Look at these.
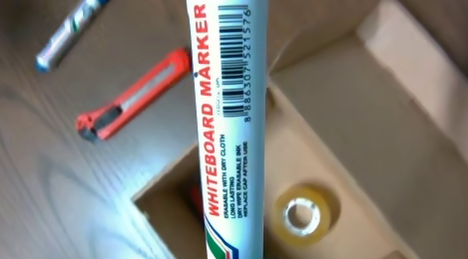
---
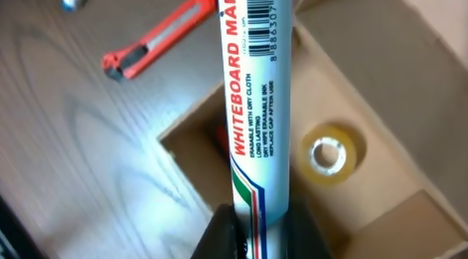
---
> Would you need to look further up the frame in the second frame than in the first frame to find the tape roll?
yes
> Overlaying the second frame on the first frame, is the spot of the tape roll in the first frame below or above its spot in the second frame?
below
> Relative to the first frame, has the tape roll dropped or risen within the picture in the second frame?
risen
